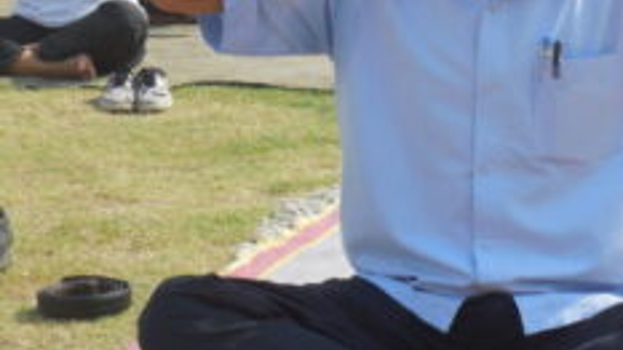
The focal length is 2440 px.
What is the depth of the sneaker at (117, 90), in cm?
599.3
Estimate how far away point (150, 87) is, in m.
5.949
